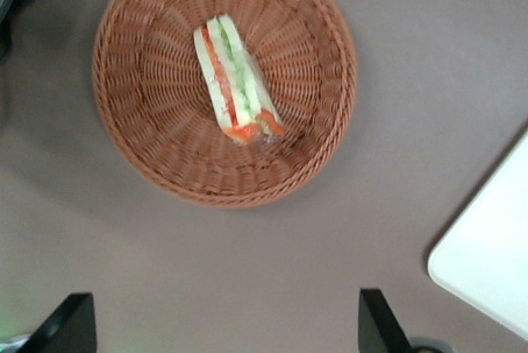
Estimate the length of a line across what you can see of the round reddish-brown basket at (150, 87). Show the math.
Physical size ≈ 29.3 cm
Opposite edges: (93, 73), (356, 73)
Apparent size = 356 - 93 = 263 px
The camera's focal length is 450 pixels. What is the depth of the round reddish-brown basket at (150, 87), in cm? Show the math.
Distance = focal length * physical size / apparent size = 450 * 29.3 / 263 = 50.1 cm
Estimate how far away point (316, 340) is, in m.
0.633
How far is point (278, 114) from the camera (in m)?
0.550
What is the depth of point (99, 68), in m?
0.504
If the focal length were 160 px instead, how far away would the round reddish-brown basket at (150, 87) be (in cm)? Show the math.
Distance = focal length * physical size / apparent size = 160 * 29.3 / 263 = 17.8 cm
